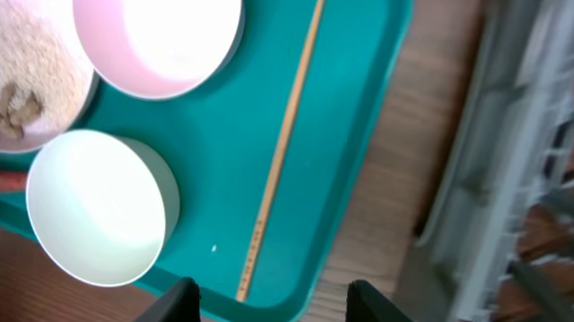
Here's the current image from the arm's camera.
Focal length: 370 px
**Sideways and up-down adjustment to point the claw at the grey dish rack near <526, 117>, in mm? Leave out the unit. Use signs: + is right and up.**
(101, 27)

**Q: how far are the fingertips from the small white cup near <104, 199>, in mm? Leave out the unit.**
262

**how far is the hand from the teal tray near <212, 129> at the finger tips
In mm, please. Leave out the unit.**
205

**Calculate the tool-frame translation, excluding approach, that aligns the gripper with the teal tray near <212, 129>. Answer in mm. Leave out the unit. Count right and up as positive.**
(-47, -23)

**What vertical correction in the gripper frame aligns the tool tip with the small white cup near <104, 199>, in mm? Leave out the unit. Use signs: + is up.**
-88

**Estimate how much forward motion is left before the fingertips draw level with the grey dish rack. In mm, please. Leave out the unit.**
69

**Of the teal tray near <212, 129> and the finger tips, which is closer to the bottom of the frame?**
the finger tips

